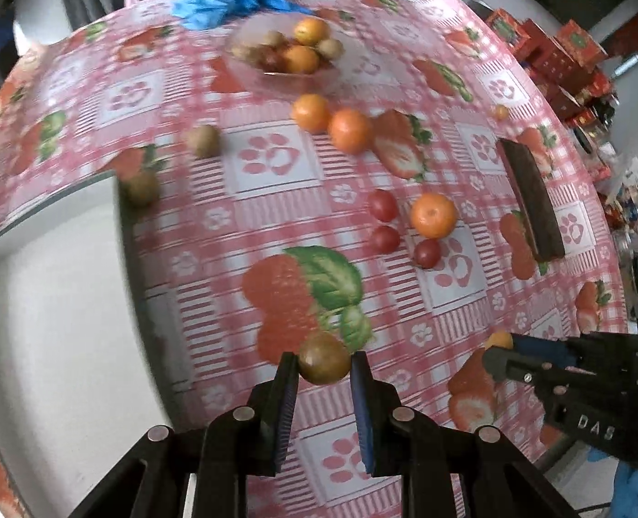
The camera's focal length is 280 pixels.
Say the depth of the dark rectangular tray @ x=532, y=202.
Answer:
About 10.9 inches from the camera.
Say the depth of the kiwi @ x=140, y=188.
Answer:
About 6.8 inches from the camera.
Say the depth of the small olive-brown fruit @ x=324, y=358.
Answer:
About 4.4 inches from the camera.
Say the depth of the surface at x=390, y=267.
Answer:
About 8.7 inches from the camera.
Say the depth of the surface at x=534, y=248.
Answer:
About 10.4 inches from the camera.
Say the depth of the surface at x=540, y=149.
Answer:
About 12.3 inches from the camera.
